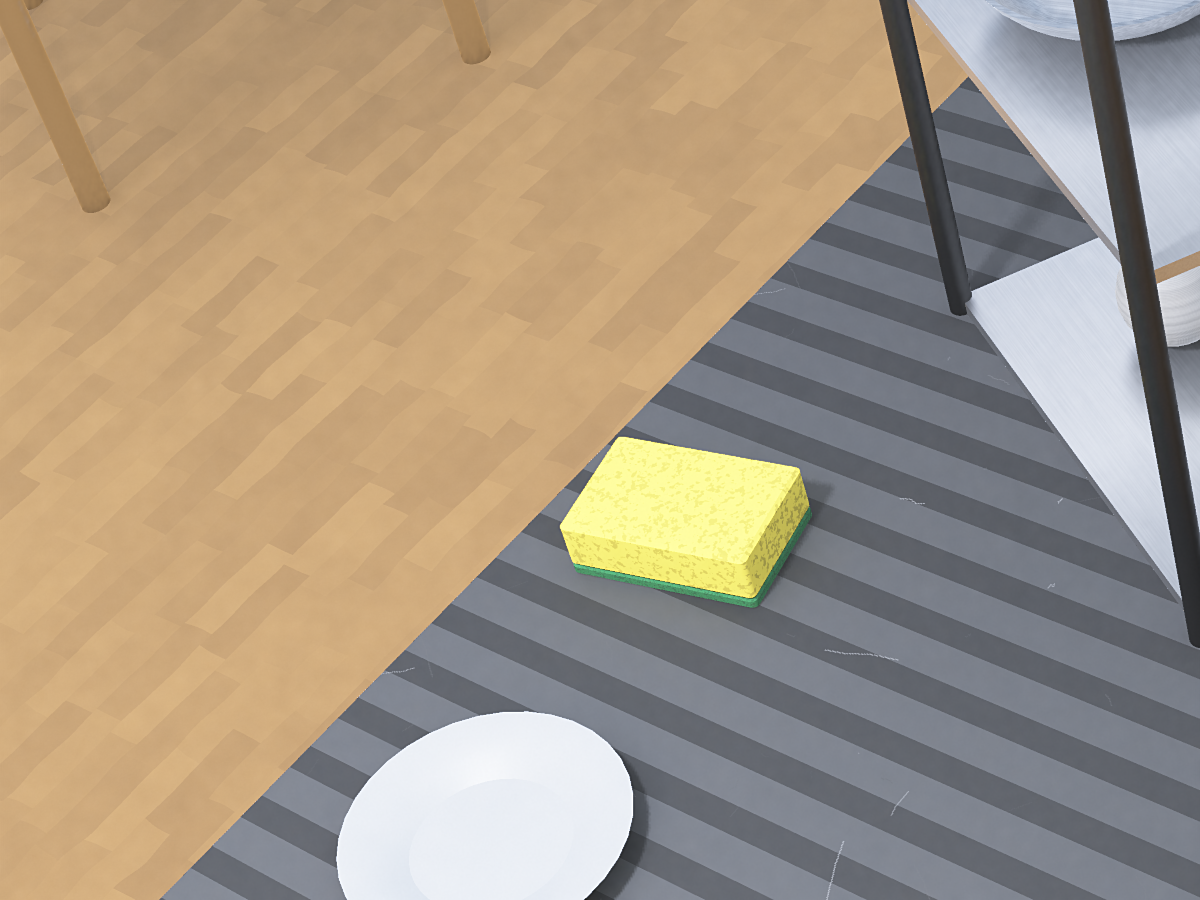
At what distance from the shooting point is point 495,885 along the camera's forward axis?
1.53 metres

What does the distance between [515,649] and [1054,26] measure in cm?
41.3

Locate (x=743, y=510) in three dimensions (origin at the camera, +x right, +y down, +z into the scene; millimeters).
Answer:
(71, 30, 1632)

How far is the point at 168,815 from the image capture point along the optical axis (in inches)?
97.61

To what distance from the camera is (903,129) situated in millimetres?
2865

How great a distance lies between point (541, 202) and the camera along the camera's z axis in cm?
291.5

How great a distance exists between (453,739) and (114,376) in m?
1.35

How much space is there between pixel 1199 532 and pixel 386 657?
114.2 cm

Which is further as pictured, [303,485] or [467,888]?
[303,485]

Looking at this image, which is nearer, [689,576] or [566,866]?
[566,866]

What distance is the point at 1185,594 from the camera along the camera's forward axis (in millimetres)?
1518

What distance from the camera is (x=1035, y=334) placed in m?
1.71

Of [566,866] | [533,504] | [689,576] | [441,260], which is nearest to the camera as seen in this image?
[566,866]

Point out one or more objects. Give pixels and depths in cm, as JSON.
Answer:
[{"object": "sponge", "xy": [687, 521], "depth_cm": 163.6}]

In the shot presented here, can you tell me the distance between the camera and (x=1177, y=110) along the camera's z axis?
4.824 ft

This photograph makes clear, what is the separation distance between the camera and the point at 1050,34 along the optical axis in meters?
1.50

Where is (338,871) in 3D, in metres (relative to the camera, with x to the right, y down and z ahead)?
(-0.122, 0.197, 1.547)

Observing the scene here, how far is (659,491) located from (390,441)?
109.2 cm
